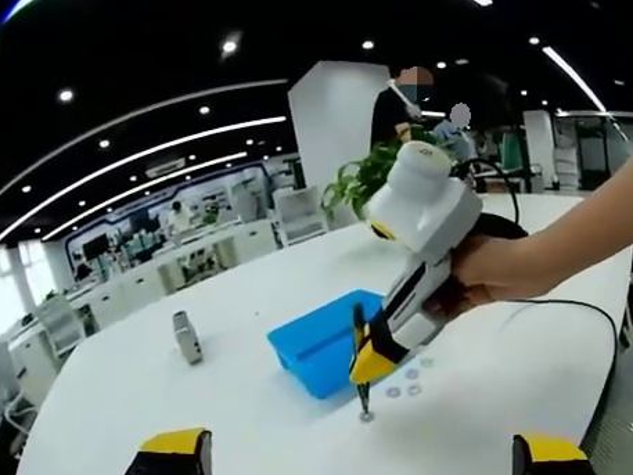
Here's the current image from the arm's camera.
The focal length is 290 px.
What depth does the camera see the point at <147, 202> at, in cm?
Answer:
491cm
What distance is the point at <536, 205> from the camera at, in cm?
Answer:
100cm
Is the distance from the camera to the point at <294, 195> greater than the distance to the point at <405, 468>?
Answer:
Yes
